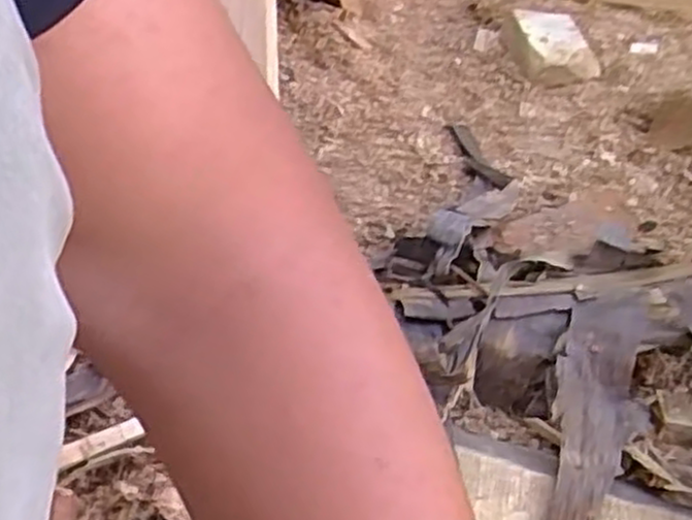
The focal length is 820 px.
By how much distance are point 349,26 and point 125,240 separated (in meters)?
0.573

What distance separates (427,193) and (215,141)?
0.436 meters

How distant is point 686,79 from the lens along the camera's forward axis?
2.275 ft

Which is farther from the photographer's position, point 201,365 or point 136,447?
point 136,447

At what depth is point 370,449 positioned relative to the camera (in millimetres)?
207

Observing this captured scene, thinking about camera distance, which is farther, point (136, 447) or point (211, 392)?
point (136, 447)

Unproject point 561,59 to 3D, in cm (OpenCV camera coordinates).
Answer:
(18.1, -16.9, 68.2)

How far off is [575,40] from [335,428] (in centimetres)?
57.2

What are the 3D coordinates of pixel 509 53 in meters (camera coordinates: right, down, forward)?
(0.142, -0.179, 0.700)

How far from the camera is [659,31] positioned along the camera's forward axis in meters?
0.742

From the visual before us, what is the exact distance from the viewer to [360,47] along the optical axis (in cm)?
71.0

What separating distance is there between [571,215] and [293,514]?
424 millimetres

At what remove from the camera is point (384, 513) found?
209 mm

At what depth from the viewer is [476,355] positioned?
1.646 feet

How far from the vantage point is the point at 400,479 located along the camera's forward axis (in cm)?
21.1

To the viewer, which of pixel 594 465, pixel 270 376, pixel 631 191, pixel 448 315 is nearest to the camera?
pixel 270 376

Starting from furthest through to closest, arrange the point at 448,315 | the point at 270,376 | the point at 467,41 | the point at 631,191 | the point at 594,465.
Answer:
the point at 467,41, the point at 631,191, the point at 448,315, the point at 594,465, the point at 270,376

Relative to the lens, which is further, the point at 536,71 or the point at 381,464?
the point at 536,71

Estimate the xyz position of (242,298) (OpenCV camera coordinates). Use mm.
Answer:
(-25, 10, 202)

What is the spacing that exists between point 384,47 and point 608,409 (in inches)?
15.14

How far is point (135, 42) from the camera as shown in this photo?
16.2cm

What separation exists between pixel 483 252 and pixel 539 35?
0.246 metres

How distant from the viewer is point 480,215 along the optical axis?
562mm
